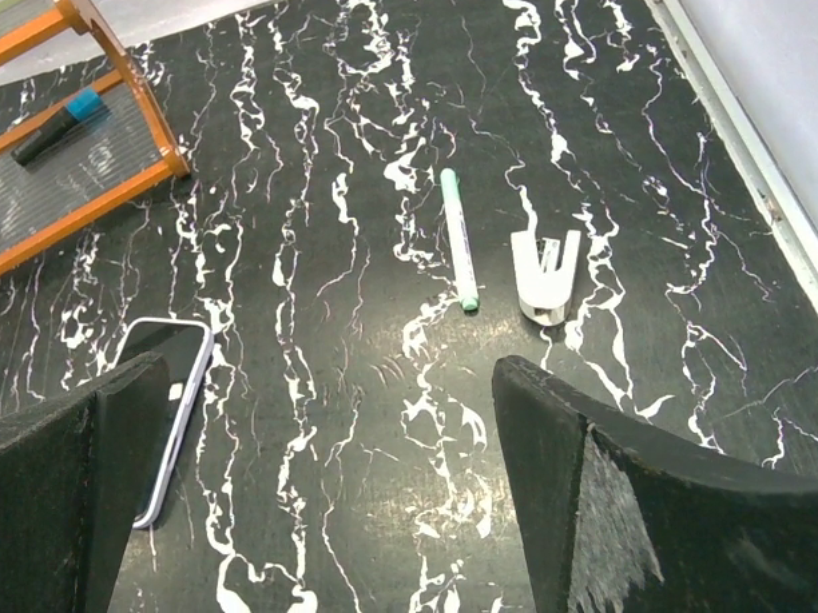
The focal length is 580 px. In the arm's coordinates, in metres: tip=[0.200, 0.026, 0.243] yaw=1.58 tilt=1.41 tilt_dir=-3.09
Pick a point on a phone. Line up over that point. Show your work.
Phone: at (178, 338)
Spot straight below the gripper: (447, 516)
Offset right in the image ≈ -0.191 m
Offset up in the image ≈ 0.138 m
Image right, in the arm's axes = (cos(yaw), sin(yaw)) = (cos(1.58), sin(1.58)) = (-0.009, 1.000)
Image up, in the arm's axes = (-sin(yaw), cos(yaw)) = (-1.000, -0.009)
Move = offset right · image right + offset up · image up = -0.191 · (-0.009, 1.000) + 0.138 · (-1.000, -0.009) = (-0.136, -0.192) m
Target = tip + move = (0.200, 0.026) + (-0.136, -0.192) = (0.064, -0.166) m
Distance to move = √((-0.136)² + (-0.192)²) = 0.235 m
Lined up before moving (within 0.02 m)? 0.235 ≥ 0.02, so no
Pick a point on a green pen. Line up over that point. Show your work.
Green pen: at (449, 182)
Spot straight below the gripper: (447, 516)
Offset right in the image ≈ 0.025 m
Offset up in the image ≈ 0.247 m
Image right, in the arm's axes = (cos(yaw), sin(yaw)) = (cos(1.58), sin(1.58)) = (-0.009, 1.000)
Image up, in the arm's axes = (-sin(yaw), cos(yaw)) = (-1.000, -0.009)
Move = offset right · image right + offset up · image up = 0.025 · (-0.009, 1.000) + 0.247 · (-1.000, -0.009) = (-0.247, 0.023) m
Target = tip + move = (0.200, 0.026) + (-0.247, 0.023) = (-0.047, 0.049) m
Distance to move = √((-0.247)² + 0.023²) = 0.248 m
Lined up before moving (within 0.02 m)? 0.248 ≥ 0.02, so no
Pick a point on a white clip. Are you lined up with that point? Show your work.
White clip: at (543, 278)
Spot straight below the gripper: (447, 516)
Offset right in the image ≈ 0.078 m
Offset up in the image ≈ 0.138 m
Image right, in the arm's axes = (cos(yaw), sin(yaw)) = (cos(1.58), sin(1.58)) = (-0.009, 1.000)
Image up, in the arm's axes = (-sin(yaw), cos(yaw)) = (-1.000, -0.009)
Move = offset right · image right + offset up · image up = 0.078 · (-0.009, 1.000) + 0.138 · (-1.000, -0.009) = (-0.139, 0.077) m
Target = tip + move = (0.200, 0.026) + (-0.139, 0.077) = (0.061, 0.103) m
Distance to move = √((-0.139)² + 0.077²) = 0.159 m
Lined up (within 0.02 m)? 0.159 ≥ 0.02, so no
